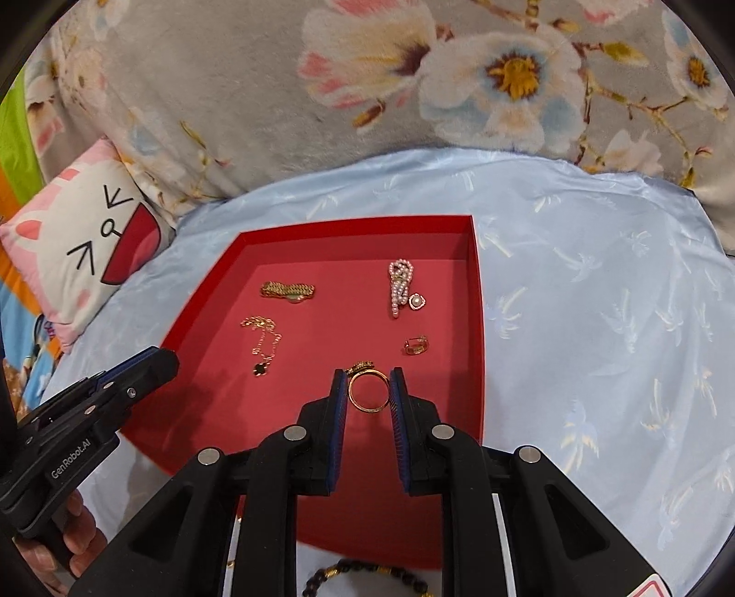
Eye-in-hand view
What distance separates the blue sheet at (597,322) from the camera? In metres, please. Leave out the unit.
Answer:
0.17
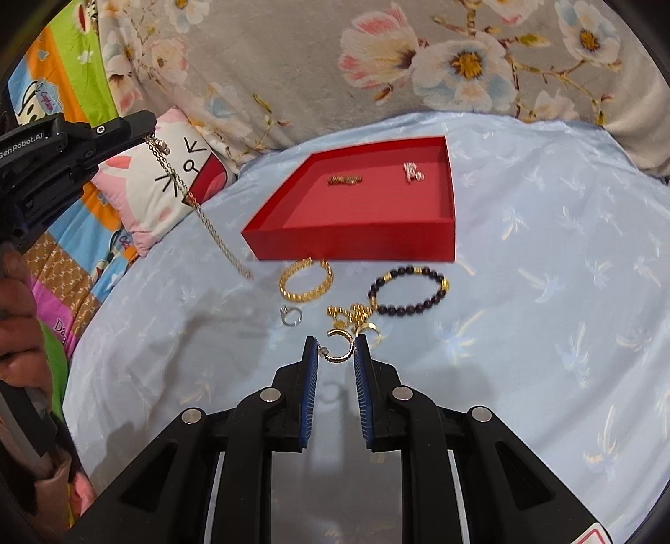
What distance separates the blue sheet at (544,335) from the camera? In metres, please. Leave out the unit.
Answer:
0.15
